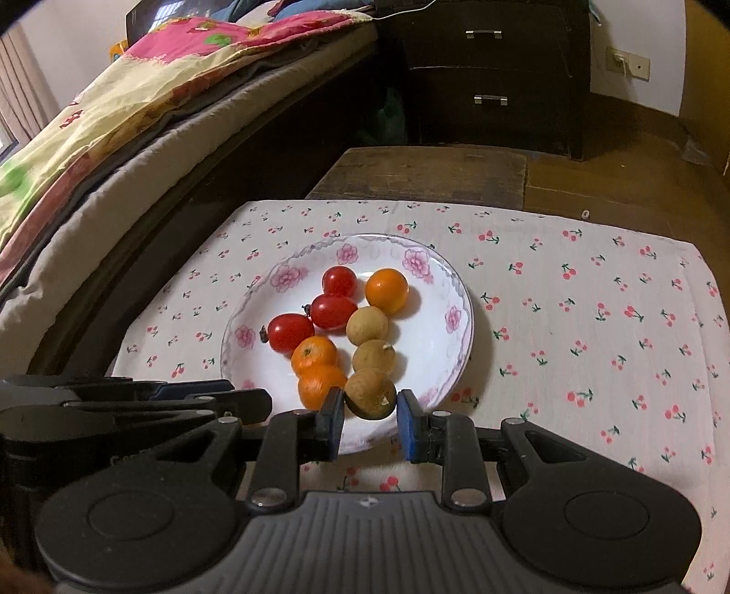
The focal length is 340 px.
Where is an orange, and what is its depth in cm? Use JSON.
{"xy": [386, 289], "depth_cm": 24.3}
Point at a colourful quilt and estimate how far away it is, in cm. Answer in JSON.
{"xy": [183, 56], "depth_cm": 44.1}
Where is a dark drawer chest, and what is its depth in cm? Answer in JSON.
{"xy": [500, 73], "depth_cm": 66.7}
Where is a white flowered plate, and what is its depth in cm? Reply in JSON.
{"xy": [432, 335], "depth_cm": 23.8}
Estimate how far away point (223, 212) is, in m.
0.433
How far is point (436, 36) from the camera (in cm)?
64.3
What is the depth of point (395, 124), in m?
0.853
